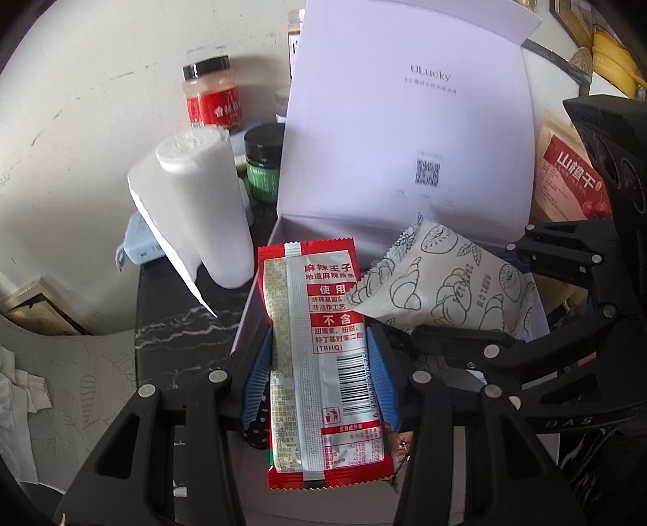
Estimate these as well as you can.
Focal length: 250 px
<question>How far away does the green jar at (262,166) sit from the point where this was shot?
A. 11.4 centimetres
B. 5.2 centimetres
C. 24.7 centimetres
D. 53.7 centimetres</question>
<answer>C</answer>
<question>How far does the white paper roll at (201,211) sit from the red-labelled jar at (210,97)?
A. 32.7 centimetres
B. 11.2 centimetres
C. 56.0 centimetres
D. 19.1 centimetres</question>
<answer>D</answer>
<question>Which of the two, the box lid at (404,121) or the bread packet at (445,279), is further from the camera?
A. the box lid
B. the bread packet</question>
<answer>A</answer>
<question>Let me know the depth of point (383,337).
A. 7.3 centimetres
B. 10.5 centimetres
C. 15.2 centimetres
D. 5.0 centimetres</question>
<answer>B</answer>
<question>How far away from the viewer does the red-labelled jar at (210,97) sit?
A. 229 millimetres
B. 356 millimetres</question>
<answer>A</answer>
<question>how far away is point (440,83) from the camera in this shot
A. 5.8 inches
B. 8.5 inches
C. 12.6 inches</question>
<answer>A</answer>
